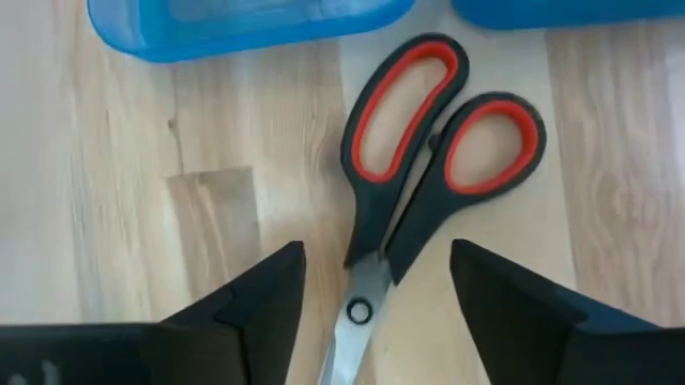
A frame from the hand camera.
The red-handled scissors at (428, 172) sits 14.4 cm from the camera.
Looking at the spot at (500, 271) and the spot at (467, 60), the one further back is the spot at (467, 60).
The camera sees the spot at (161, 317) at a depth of 16.4 cm.
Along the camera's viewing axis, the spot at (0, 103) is 17.2 cm out.
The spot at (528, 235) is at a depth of 15.2 cm.
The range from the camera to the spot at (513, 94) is 14.4 cm.
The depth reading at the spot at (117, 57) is 16.8 cm.
